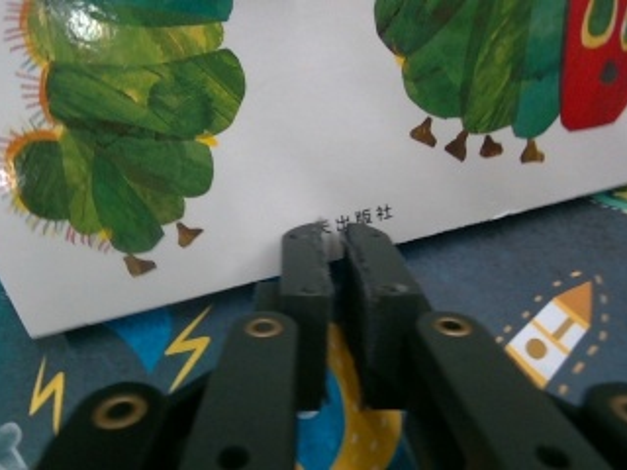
> Tell me how far into the scene pixel (238, 141) sits, measured from the camera.
Roughly 0.089 meters.
> Compute the depth of pixel (551, 349) in camera coordinates.
Estimated at 0.102 meters.
> What distance is pixel (561, 359) from the camera at?
Looks like 0.101 meters.
